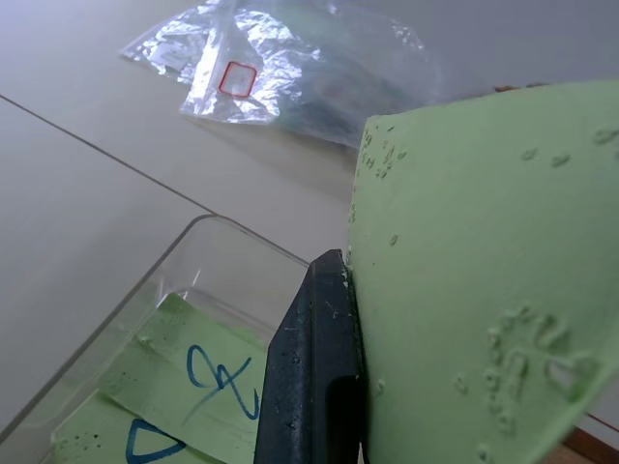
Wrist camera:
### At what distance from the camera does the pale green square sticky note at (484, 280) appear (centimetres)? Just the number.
5.0

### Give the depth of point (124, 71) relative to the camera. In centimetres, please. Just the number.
32.5

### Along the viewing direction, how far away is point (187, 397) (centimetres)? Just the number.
14.6

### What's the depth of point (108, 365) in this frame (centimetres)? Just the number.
14.7

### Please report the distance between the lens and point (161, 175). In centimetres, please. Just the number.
25.5

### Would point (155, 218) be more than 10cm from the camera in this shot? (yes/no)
yes

